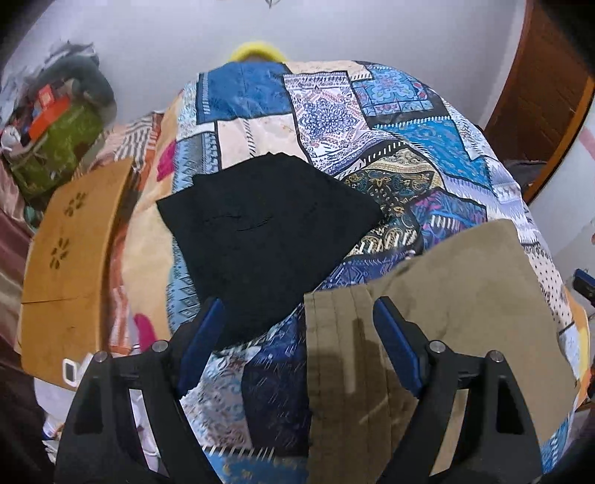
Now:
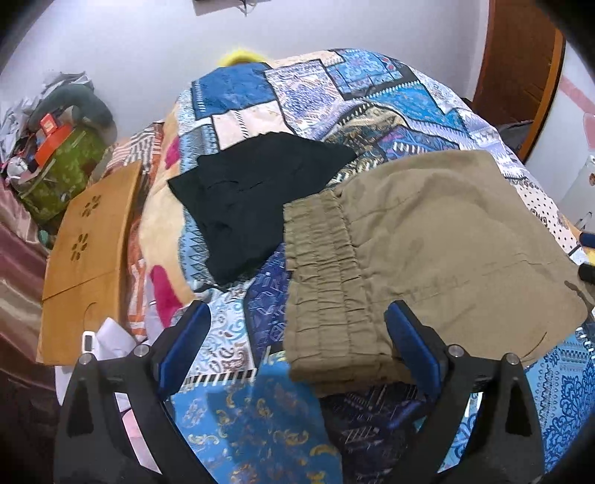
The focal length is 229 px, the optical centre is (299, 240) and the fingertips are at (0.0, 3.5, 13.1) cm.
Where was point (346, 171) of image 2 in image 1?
[371, 240]
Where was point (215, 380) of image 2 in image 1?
[211, 451]
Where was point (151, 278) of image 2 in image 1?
[135, 322]
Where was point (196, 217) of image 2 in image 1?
[187, 258]
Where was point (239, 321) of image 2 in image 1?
[237, 405]
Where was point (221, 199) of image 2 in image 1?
[216, 238]
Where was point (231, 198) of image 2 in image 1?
[229, 240]
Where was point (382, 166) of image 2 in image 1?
[421, 258]
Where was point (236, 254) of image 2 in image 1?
[233, 320]
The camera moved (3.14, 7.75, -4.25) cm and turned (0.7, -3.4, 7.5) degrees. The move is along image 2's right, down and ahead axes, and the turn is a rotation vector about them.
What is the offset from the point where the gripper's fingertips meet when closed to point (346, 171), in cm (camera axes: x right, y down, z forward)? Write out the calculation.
Match in image 1: (371, 240)
Lens distortion: small
Corrected for the turn = (371, 240) rotated by (-0.7, 3.4, -7.5) degrees = (386, 232)
Disparity in y = 232 - 171 = 61 px
Pixels from centre = 232 - 240 = -8 px
Depth = (focal length * move down - pixels from centre * move ahead) / disparity = (229 * 7.75 - (-8) * (-4.25)) / 61 = (1774.75 - 34) / 61 = 1740.75 / 61 = 28.5 cm
Right of the camera: about 6.2 cm
Down from the camera: about -8.9 cm
Offset = (right, down, depth) - fingertips = (6.2, -8.9, 28.5) - (0.0, 3.5, 13.1) = (6.2, -12.4, 15.4) cm
Between the fingers? no
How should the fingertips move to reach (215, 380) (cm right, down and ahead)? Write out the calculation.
Match in image 1: (211, 451)
Lens distortion: too large to triangulate
Estimated depth: about 18.0 cm
Right of the camera: about -8.1 cm
Down from the camera: about 13.6 cm
Offset = (right, down, depth) - fingertips = (-8.1, 13.6, 18.0) - (0.0, 3.5, 13.1) = (-8.1, 10.1, 4.9) cm
Between the fingers? no
